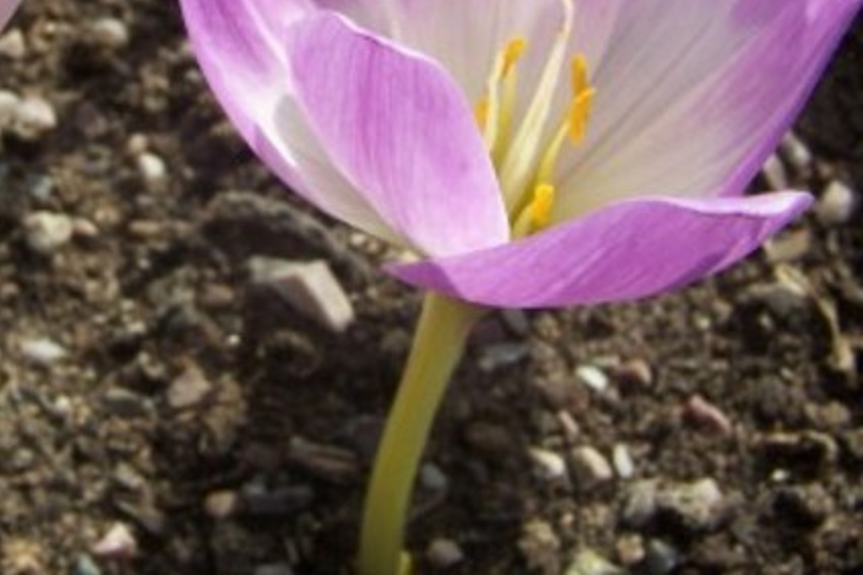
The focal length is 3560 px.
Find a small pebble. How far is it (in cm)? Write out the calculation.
Position in the image: (307, 289)
Edges: (250, 259), (354, 317)
Apparent size = sqrt((354 - 250)^2 + (317 - 259)^2) = 119 px
Actual size ≈ 1.5 cm
Depth = focal length * actual size / apparent size = 3560 * 1.5 / 119 = 44.9 cm
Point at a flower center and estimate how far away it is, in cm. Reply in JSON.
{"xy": [535, 124], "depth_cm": 36.3}
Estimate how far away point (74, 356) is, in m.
0.44
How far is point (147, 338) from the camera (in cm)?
44.4
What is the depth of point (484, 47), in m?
0.37
